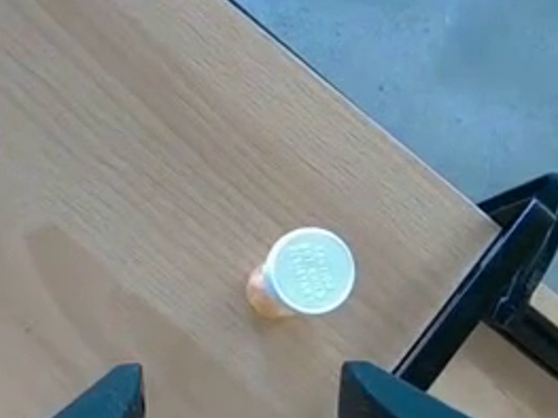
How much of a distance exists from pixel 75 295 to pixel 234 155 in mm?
84

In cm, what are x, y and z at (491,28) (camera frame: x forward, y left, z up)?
(146.2, -41.0, 35.1)

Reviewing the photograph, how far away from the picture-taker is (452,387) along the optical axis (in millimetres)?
425

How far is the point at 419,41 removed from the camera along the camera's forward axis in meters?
1.423

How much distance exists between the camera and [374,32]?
4.619 feet

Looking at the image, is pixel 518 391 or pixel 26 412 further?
pixel 518 391

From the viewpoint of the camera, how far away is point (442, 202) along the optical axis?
29.0 cm

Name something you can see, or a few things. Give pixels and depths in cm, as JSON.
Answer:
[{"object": "orange bottle", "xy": [304, 281], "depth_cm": 20.8}]

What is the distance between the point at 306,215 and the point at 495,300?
0.251 feet

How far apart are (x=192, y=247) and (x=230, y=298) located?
2.5 centimetres

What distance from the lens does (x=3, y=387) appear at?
241 mm

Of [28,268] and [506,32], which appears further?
[506,32]

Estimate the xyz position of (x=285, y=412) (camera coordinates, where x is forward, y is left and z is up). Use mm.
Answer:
(259, -2, -78)

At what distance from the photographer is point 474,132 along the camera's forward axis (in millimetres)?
1406

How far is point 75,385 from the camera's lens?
9.70 inches

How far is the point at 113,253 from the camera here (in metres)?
0.260

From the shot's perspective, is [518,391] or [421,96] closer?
[518,391]

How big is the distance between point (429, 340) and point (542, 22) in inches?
54.64
